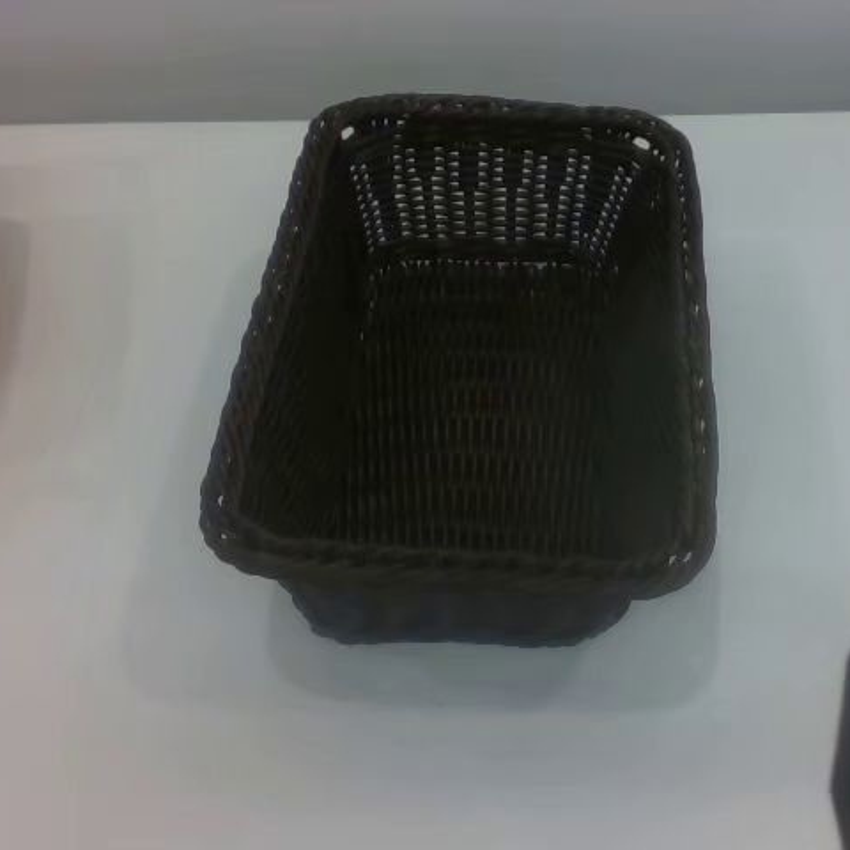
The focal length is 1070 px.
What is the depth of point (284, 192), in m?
0.701
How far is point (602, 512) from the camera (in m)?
0.511
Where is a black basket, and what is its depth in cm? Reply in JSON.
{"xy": [471, 363], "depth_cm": 57.4}
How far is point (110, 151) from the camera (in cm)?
73.3
